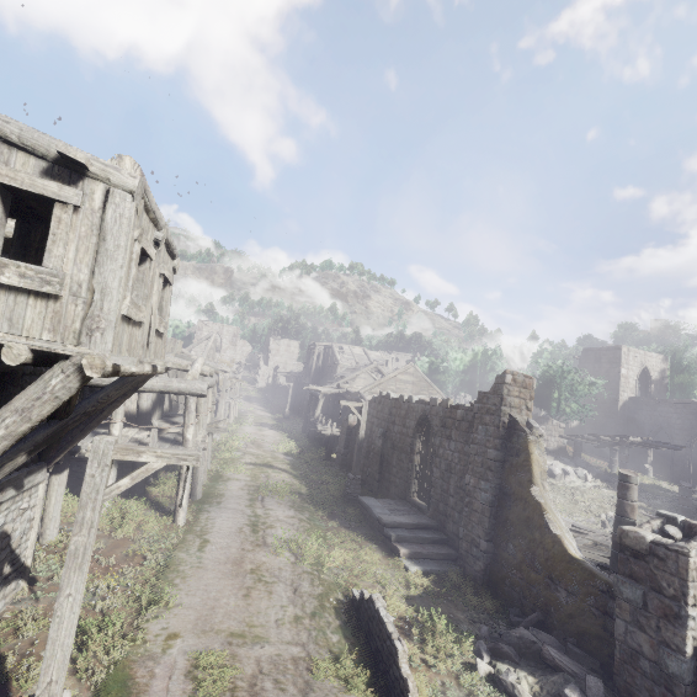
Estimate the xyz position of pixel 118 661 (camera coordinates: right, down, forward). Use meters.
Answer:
(-4.38, 5.95, 7.53)

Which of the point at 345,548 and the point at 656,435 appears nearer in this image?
the point at 345,548

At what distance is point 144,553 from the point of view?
37.3ft

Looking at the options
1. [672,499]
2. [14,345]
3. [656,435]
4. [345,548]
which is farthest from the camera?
[656,435]

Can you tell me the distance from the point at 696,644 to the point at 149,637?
34.7 ft

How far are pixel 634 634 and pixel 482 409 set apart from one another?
6.89 metres

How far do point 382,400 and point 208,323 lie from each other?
40.2m

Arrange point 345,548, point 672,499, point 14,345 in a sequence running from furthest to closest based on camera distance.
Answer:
point 672,499 > point 345,548 > point 14,345

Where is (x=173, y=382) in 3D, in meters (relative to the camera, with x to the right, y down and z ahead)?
(-6.33, 1.21, 14.00)

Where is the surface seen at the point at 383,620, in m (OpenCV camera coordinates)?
(0.75, 5.97, 8.90)

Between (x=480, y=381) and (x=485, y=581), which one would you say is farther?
(x=480, y=381)

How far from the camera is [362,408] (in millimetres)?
19719

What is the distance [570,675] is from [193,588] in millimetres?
8811

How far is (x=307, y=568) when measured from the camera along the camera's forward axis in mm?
11871

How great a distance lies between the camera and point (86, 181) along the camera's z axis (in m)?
5.49

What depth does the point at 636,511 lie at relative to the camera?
12153 mm

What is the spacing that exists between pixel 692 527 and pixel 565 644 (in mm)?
4090

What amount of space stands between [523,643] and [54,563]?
468 inches

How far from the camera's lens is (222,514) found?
47.5 feet

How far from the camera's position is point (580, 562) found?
33.4ft

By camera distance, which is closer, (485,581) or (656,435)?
(485,581)

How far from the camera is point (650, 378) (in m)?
37.7

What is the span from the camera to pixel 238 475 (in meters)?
19.8
